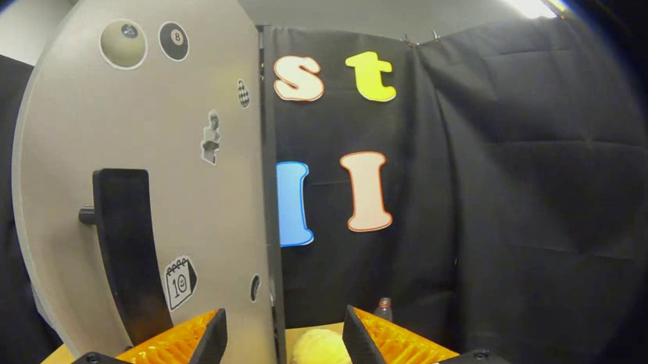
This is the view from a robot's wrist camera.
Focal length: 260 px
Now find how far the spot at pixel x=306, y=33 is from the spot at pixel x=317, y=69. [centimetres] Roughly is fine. ~24 centimeters
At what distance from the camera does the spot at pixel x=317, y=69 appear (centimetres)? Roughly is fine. ~88 centimeters
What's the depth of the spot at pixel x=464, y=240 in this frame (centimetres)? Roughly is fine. ~77 centimeters
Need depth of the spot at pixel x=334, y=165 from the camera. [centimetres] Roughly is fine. ~85 centimeters
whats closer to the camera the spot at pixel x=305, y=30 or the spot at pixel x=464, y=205 The spot at pixel x=464, y=205
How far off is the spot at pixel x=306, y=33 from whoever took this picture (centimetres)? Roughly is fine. ~91 centimeters
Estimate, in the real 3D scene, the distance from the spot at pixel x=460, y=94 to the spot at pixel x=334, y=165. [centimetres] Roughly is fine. ~59 centimeters
